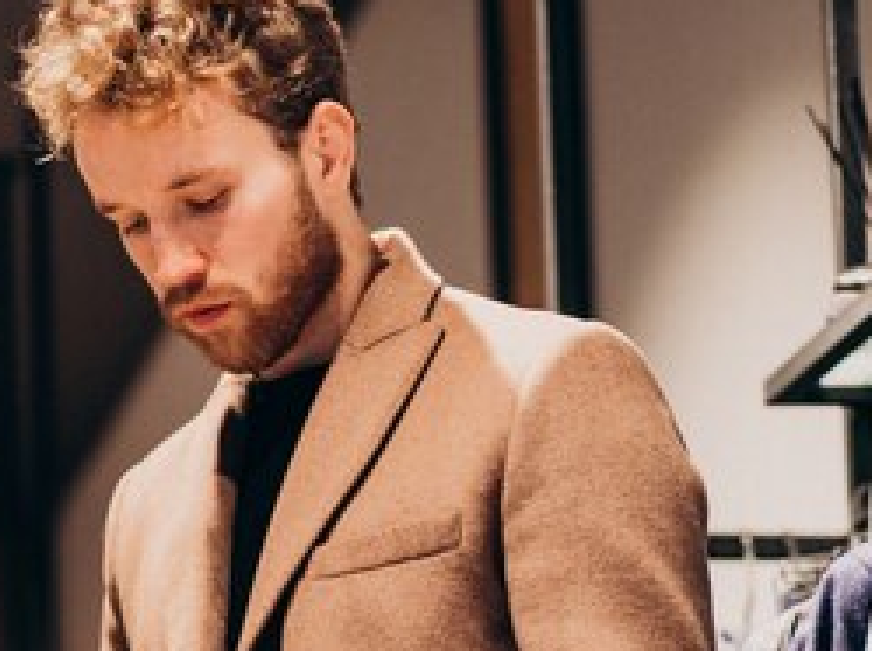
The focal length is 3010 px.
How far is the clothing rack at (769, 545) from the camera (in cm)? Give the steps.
Edges: (706, 547), (846, 547)
True span ≈ 13.6 cm
Apparent span = 846 - 706 = 140 px
Distance = focal length × true span / apparent span = 3010 × 13.6 / 140 = 292.4 cm
